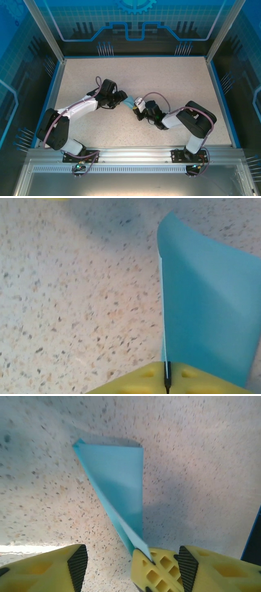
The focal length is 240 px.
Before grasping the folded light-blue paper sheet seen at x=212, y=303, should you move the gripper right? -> yes
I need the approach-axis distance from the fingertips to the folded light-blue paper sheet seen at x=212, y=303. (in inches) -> 2.7 inches
